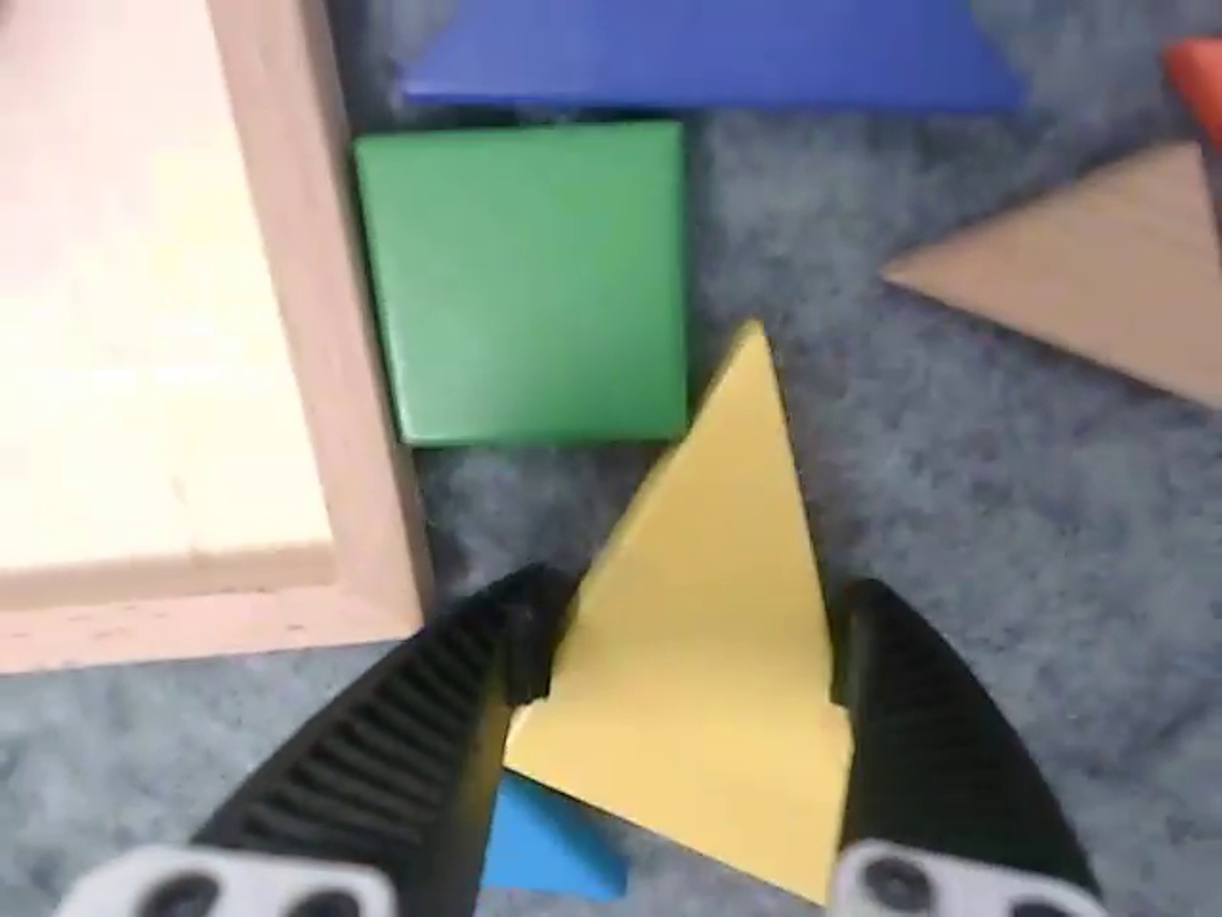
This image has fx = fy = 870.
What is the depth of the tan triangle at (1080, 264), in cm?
9.2
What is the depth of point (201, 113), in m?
0.098
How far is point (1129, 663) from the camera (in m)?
0.119
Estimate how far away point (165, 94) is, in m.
0.097
